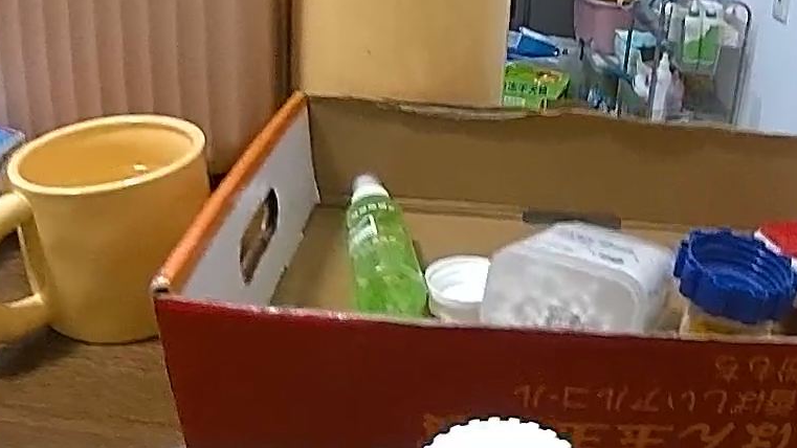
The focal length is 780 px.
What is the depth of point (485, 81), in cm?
47.6
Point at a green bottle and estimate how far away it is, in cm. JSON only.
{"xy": [385, 249], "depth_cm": 35.0}
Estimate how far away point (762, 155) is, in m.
0.446
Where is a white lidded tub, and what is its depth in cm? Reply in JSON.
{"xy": [576, 277], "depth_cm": 29.2}
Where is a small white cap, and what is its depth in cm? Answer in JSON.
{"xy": [456, 288], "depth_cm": 36.1}
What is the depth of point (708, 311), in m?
0.306
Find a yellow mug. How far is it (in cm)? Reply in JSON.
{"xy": [103, 228], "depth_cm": 29.3}
